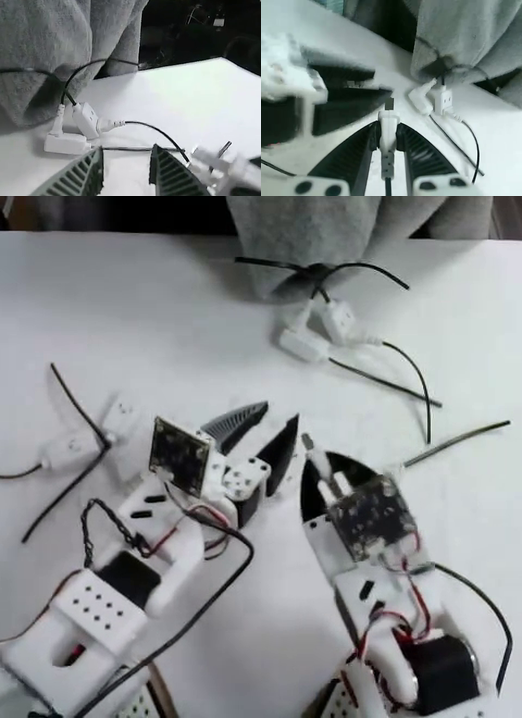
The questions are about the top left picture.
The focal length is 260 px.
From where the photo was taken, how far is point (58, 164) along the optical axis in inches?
10.72

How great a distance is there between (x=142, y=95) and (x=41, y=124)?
157mm

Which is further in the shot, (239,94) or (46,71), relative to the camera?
(239,94)

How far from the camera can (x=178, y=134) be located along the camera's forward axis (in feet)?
1.127

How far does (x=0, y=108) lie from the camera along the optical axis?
0.329 metres

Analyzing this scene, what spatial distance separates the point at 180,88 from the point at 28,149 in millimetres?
258

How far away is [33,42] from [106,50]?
0.414ft

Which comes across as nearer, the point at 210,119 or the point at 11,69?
the point at 11,69

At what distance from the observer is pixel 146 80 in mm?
432

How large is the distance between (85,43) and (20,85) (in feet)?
0.292

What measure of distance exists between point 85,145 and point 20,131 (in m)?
0.082

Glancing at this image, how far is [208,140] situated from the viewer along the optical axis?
344 millimetres

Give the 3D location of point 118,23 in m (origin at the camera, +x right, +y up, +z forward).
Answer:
(-0.018, 0.105, 0.369)

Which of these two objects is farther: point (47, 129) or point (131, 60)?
point (131, 60)

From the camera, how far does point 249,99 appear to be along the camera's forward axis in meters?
0.442

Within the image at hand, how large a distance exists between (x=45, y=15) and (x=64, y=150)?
0.147m

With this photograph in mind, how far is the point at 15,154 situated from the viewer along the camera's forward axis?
0.275m

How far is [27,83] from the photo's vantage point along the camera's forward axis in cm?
27.7

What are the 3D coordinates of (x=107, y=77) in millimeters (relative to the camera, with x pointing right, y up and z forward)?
(-39, 37, 452)

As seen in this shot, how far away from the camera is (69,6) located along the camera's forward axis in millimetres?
286

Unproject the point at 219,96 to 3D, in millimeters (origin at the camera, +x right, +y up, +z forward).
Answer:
(145, 3, 434)
